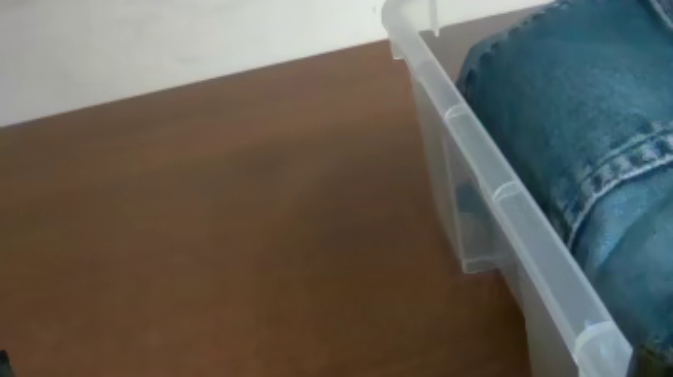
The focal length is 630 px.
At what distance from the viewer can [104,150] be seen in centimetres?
53.5

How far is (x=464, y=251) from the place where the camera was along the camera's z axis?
34.0 centimetres

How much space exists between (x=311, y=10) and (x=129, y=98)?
20.1 cm

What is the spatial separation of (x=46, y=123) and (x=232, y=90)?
0.614 ft

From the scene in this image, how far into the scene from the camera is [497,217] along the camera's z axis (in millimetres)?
186

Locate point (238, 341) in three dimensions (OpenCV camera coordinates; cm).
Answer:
(-5.2, 8.2, 33.6)

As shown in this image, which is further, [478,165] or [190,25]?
[190,25]

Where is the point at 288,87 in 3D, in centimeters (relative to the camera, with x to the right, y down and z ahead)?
(-4.5, -9.5, 57.8)

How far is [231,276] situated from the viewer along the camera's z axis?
1.241 feet

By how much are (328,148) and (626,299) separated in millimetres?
334

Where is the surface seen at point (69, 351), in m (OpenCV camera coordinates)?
(-0.149, 0.091, 0.349)

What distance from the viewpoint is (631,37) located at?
0.829 feet

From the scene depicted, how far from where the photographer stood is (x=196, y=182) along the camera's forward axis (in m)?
0.471

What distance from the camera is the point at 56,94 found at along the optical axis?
61.0cm

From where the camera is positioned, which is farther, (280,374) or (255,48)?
(255,48)

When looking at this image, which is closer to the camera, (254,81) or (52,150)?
(52,150)

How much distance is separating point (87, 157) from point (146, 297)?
20.6cm

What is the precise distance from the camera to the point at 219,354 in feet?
1.085

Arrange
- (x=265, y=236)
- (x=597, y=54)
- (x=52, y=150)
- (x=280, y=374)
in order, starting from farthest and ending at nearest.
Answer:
(x=52, y=150), (x=265, y=236), (x=280, y=374), (x=597, y=54)

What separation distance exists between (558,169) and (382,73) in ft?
1.264

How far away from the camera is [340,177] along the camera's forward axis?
0.445 metres

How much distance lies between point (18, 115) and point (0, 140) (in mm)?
37

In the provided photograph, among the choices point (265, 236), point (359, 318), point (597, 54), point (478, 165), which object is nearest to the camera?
point (478, 165)
